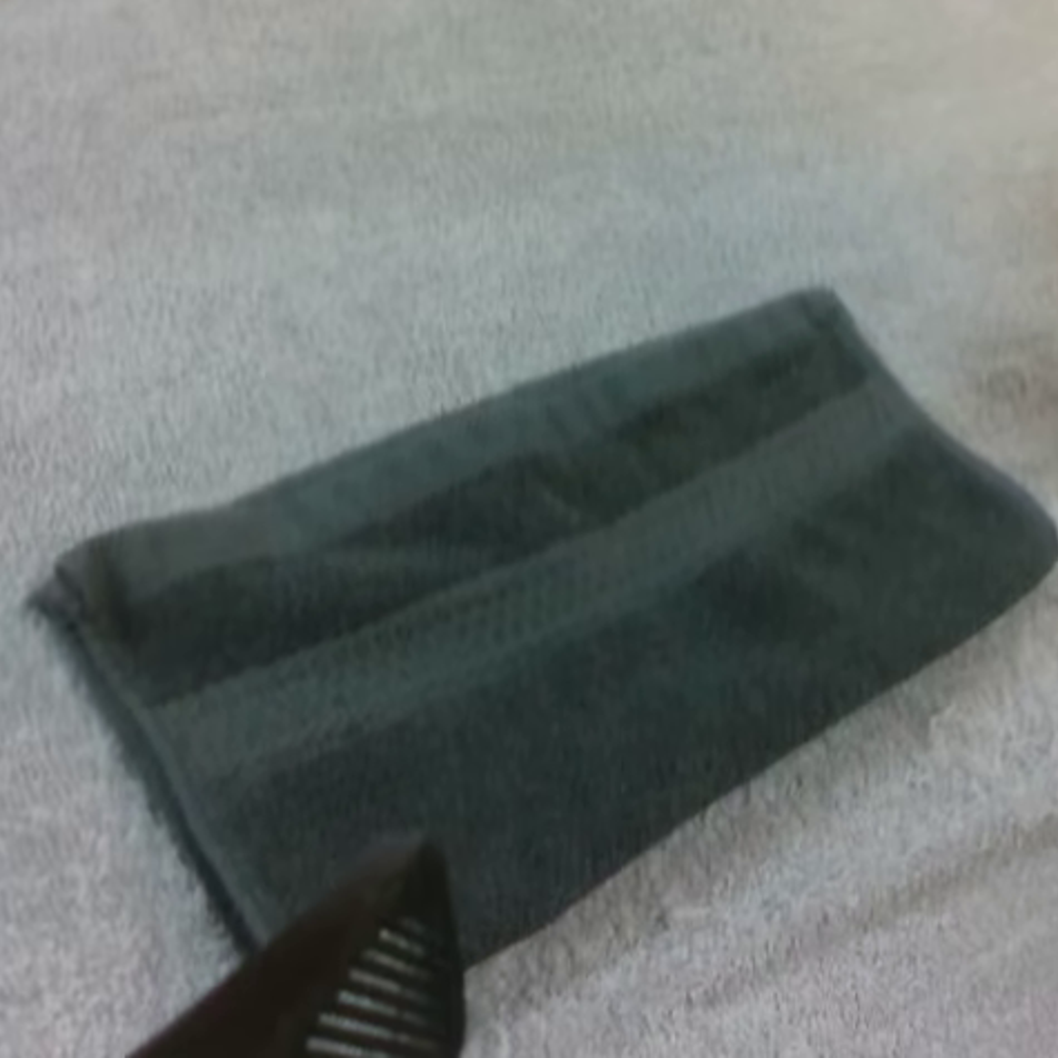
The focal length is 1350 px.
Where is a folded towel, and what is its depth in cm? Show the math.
Position in the image: (562, 613)
Edges: (455, 413), (696, 814)
Span in the image = √((696 − 455)² + (814 − 413)²) = 468 px
Actual span ≈ 13.6 cm
Distance from the camera = focal length × actual span / span in the image = 1350 × 13.6 / 468 = 39.2 cm
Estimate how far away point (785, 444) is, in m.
0.446
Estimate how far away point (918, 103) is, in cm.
56.9
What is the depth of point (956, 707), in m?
0.421
